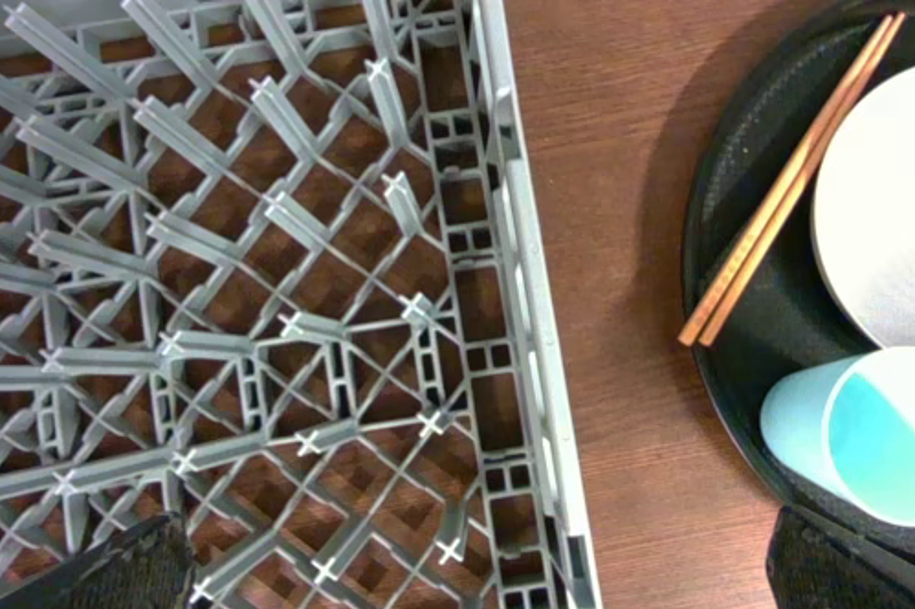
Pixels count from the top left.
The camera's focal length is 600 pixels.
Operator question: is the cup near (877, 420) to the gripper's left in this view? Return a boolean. False
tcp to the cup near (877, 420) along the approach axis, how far Roughly 18.8 centimetres ahead of the tips.
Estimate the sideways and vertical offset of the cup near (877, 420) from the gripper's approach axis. Go 20.6 centimetres right and 10.6 centimetres down.
